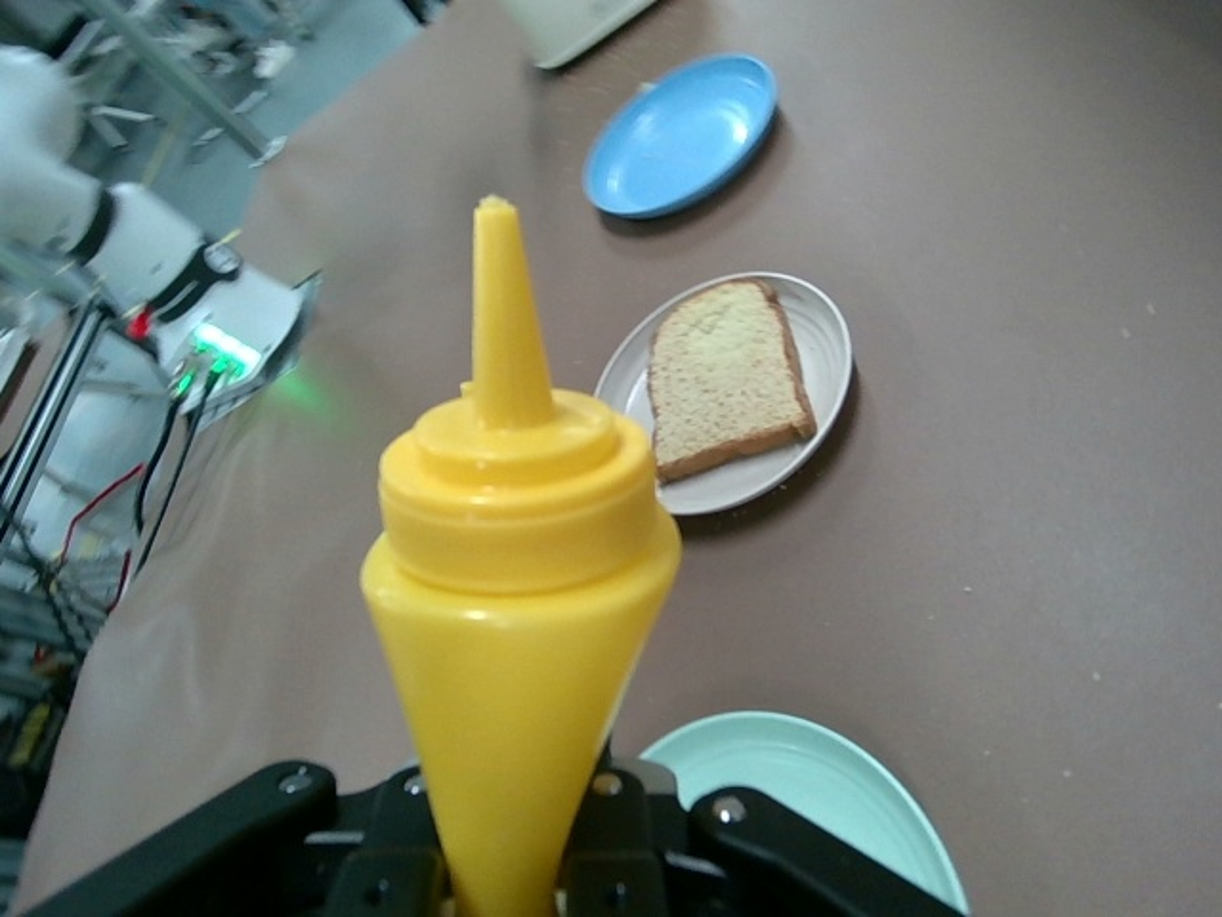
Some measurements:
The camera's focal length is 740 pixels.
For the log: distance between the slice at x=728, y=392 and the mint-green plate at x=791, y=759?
0.239 m.

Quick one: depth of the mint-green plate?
0.377 m.

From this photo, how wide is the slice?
0.109 m.

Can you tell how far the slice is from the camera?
0.508 m.

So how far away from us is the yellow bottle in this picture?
0.086 m.

